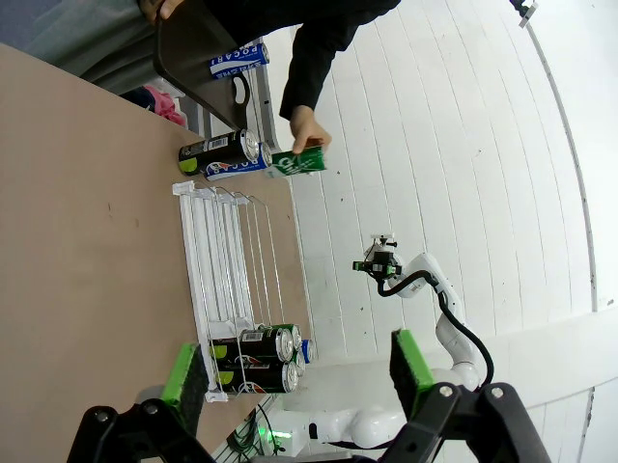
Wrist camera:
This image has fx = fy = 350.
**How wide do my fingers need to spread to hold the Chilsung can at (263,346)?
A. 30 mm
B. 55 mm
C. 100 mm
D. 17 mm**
B. 55 mm

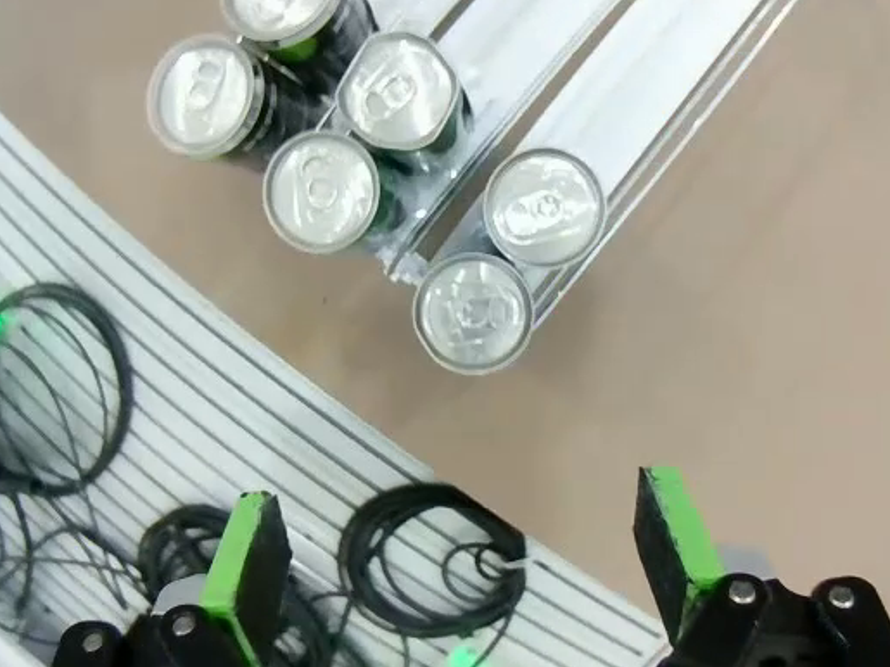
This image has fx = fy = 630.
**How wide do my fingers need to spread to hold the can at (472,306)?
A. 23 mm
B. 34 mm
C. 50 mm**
C. 50 mm

